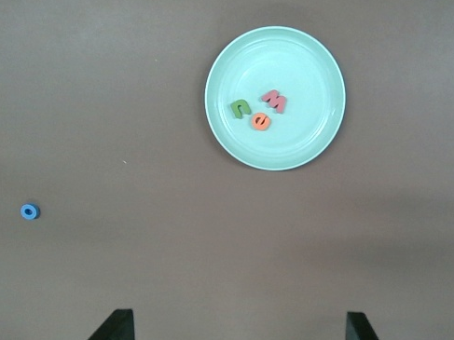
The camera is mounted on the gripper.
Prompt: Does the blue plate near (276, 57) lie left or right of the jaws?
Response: For the blue plate near (276, 57), it's right.

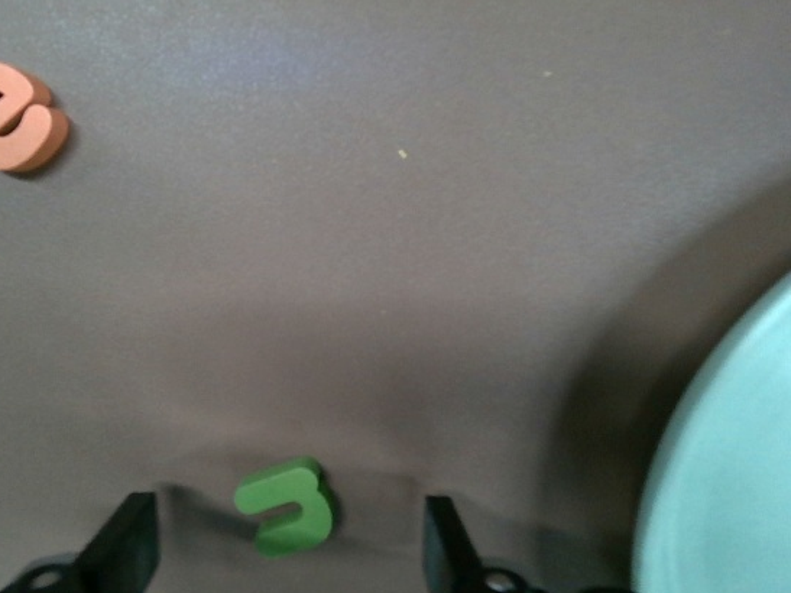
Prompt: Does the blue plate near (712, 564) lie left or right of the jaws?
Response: For the blue plate near (712, 564), it's right.

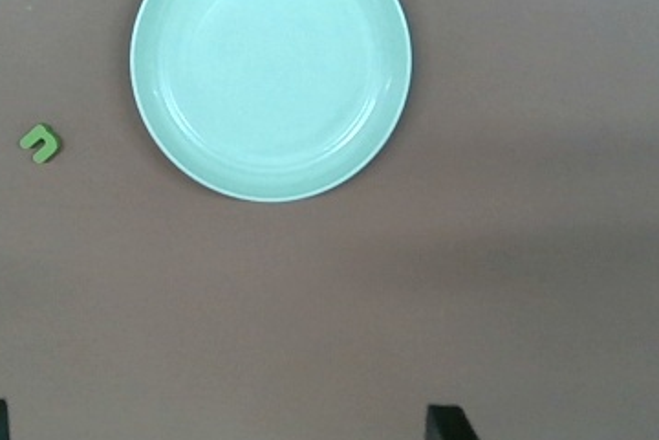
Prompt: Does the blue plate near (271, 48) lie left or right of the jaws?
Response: For the blue plate near (271, 48), it's right.

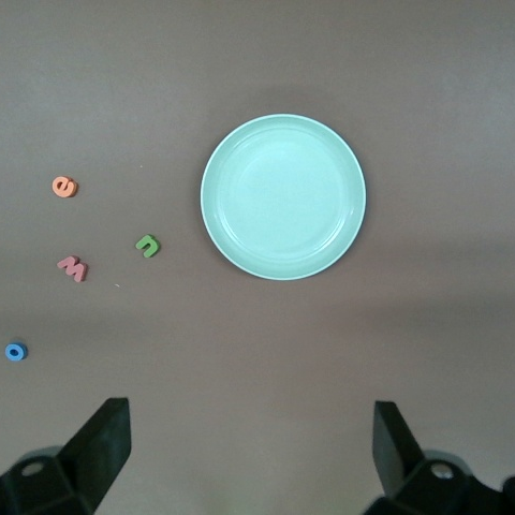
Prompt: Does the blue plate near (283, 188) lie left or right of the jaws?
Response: For the blue plate near (283, 188), it's right.

